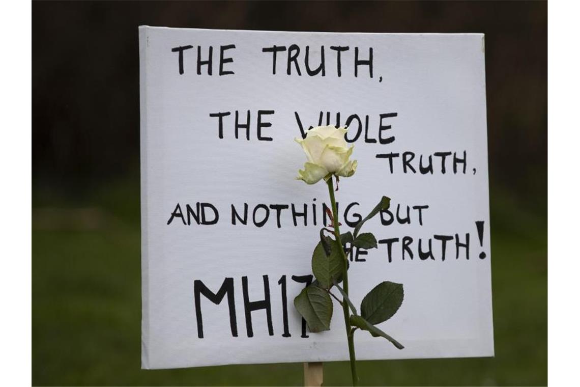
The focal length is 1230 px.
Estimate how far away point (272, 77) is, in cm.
138.7
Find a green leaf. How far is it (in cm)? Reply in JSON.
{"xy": [372, 329], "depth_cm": 129.6}
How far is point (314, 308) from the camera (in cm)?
134.9
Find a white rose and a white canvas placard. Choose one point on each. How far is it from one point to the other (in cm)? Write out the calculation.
White rose: at (326, 154), depth ~ 130.7 cm
White canvas placard: at (281, 215), depth ~ 137.7 cm
Offset in the image plane ~ 8.2 cm
Depth offset = 137.7 - 130.7 = 7.0 cm
Straight-line distance = sqrt(offset in the image plane**2 + depth offset**2) = sqrt(8.2**2 + 7.0**2) = 10.8 cm
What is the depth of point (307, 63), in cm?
139.7
